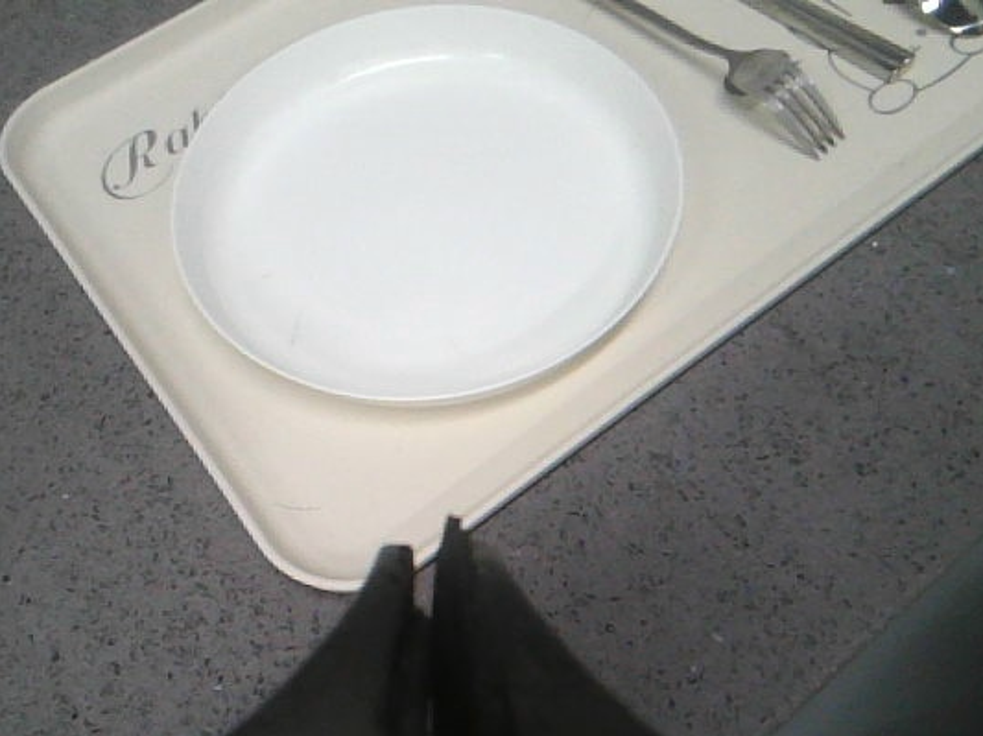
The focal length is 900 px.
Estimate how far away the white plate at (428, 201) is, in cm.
32.1
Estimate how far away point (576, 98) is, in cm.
35.5
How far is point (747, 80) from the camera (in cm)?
35.2
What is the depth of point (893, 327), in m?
0.30
